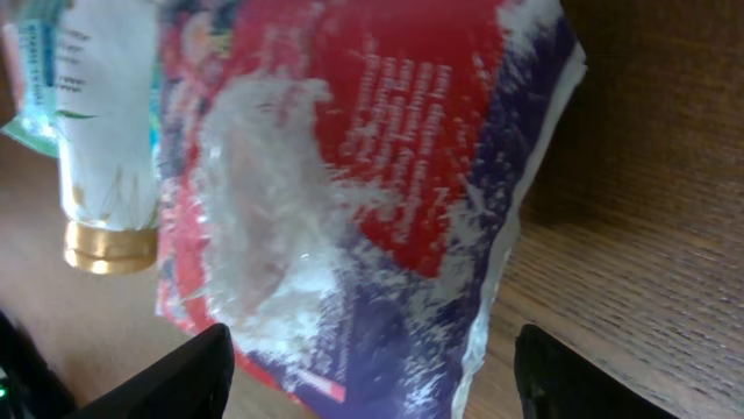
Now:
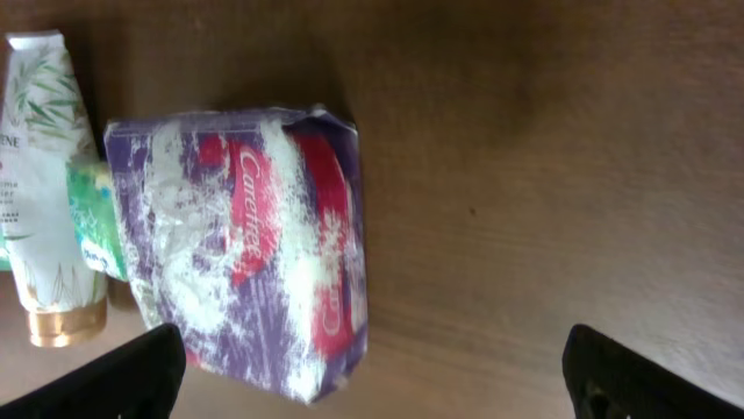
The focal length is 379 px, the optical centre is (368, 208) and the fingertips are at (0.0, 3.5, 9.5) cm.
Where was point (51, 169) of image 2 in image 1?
[138, 30]
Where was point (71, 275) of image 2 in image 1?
[132, 185]
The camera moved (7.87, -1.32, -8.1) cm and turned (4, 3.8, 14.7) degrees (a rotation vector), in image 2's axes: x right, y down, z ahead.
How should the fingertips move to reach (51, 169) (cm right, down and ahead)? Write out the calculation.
Same point in image 1: (138, 30)
Lens distortion: small
Corrected for the turn = (138, 30) rotated by (-4, -3.8, -14.7) degrees = (73, 121)
Shift in y = 121 - 169 = -48 px
Pixels from centre = 121 - 208 = -87 px
Depth = (focal length · move down - pixels from centre · move ahead) / shift = (379 · (-1.32) - (-87) · (-8.1)) / (-48) = (-500.28 - 704.7) / (-48) = -1204.98 / (-48) = 25.1 cm
Right of the camera ≈ -21.3 cm
Down from the camera ≈ -2.6 cm
From the fingertips = (right, down, depth) - fingertips = (-21.3, -2.6, 25.1) - (0.0, 3.5, 9.5) = (-21.3, -6.1, 15.6) cm
Is that point where the fingertips would close? no
